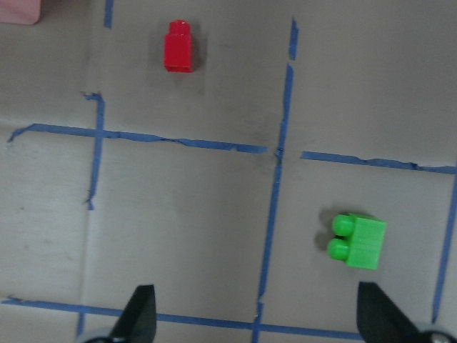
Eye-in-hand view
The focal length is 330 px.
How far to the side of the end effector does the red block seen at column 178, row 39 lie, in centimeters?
About 7.3 cm left, I think.
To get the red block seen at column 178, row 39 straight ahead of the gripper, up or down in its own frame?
Go up.
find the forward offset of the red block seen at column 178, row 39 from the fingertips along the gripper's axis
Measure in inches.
10.1 in forward.
